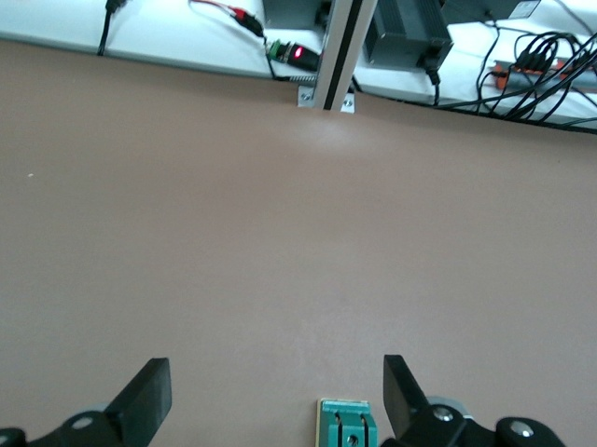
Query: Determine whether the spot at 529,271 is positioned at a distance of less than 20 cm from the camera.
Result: no
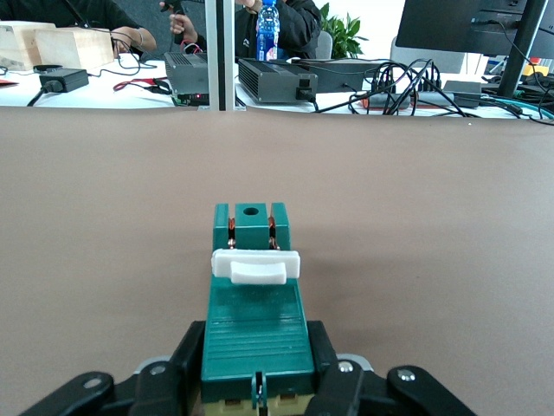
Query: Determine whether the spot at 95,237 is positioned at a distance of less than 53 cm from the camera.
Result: yes
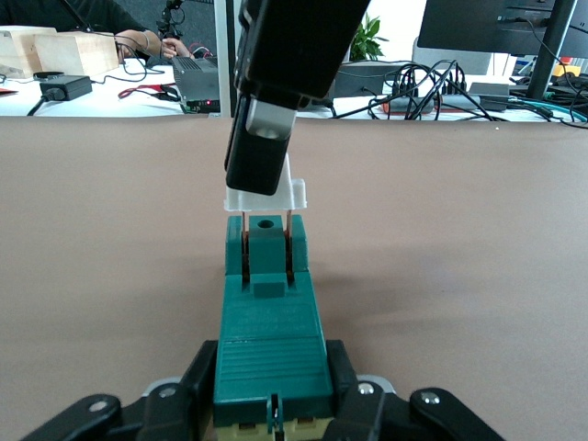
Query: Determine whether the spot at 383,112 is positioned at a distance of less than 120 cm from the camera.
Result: yes
